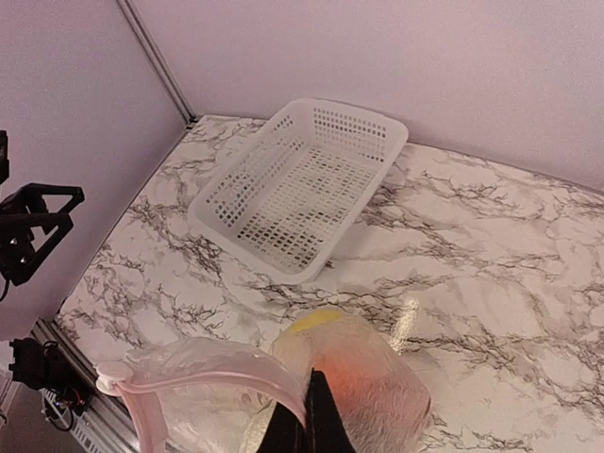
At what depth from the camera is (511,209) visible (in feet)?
1.64

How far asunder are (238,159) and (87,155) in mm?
439

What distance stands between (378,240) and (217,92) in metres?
0.59

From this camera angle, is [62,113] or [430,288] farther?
[62,113]

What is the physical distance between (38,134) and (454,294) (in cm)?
89.6

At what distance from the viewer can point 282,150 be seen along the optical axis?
2.164 feet

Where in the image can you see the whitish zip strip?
[203, 375]

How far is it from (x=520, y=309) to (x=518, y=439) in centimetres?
19.9

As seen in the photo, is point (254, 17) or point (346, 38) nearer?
point (346, 38)

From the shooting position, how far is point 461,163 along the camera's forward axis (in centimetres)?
58.1

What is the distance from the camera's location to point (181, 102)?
0.90m

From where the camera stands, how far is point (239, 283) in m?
0.56

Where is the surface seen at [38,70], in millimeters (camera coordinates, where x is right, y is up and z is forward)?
(-574, 345, 514)

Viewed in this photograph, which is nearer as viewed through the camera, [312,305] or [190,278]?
[312,305]

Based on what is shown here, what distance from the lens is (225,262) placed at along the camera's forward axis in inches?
23.30

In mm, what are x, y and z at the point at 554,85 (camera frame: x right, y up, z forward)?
(432, 230, 385)

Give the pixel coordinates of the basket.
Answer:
[247, 253]

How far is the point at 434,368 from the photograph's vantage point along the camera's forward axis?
40.2 centimetres

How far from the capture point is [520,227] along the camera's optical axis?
47.6 cm
